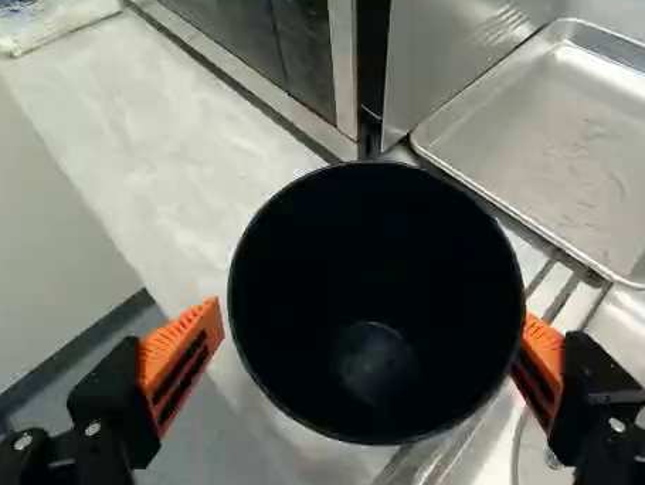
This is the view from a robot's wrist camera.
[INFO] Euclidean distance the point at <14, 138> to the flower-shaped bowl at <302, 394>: Flower-shaped bowl not visible
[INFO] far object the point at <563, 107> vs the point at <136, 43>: The point at <136, 43>
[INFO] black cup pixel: <374, 250>
